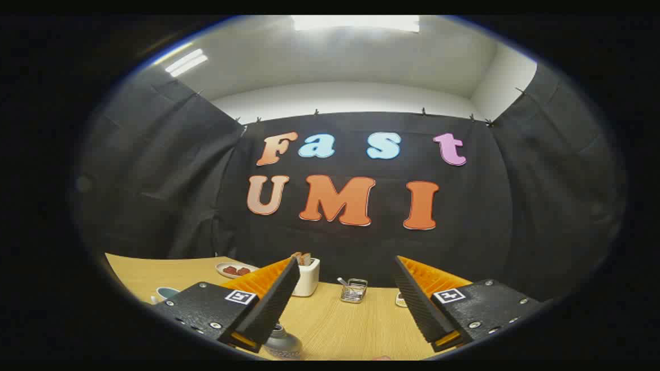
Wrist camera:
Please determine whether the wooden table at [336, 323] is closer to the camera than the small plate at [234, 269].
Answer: yes
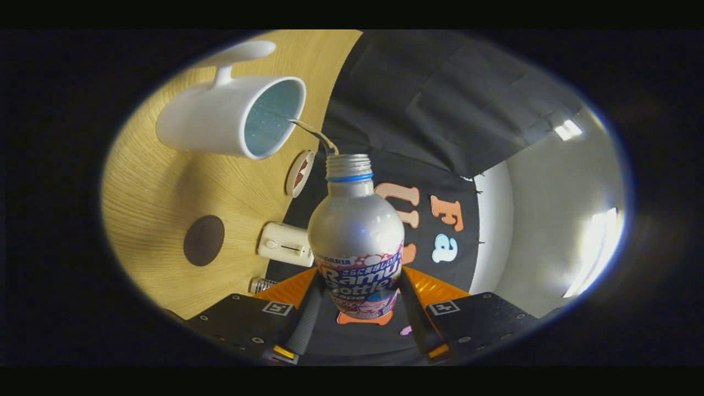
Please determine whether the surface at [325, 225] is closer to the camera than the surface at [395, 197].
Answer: yes
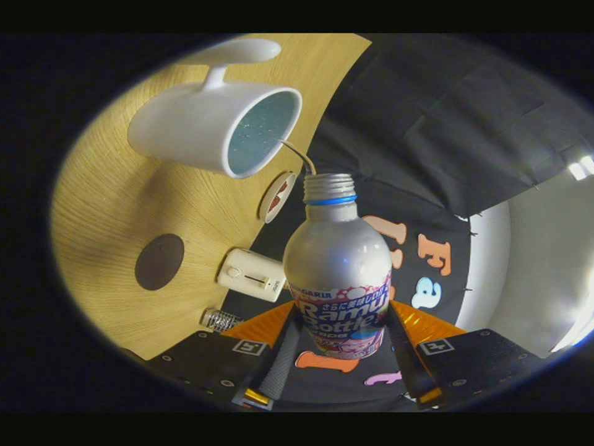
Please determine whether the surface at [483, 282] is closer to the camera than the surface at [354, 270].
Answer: no
